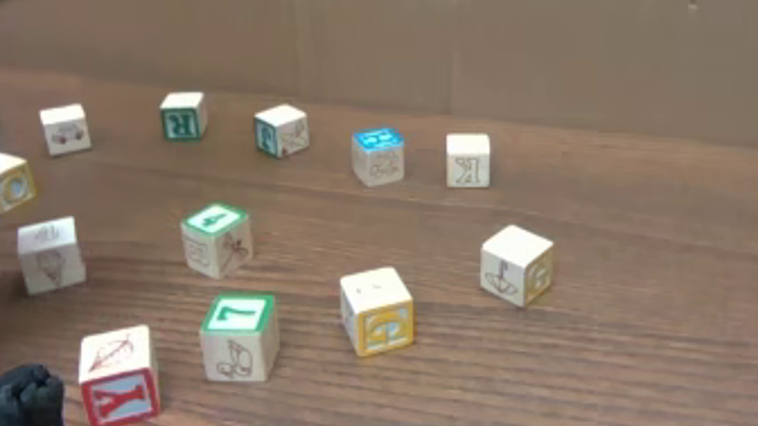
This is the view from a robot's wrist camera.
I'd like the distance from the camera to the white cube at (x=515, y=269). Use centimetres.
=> 39.6
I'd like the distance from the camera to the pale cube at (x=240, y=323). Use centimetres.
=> 34.6
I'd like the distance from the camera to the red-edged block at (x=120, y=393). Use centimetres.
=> 32.1
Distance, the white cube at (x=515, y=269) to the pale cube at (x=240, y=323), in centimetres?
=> 14.5
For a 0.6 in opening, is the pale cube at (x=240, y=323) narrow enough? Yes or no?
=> No.
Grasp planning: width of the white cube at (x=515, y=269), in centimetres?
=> 4.2
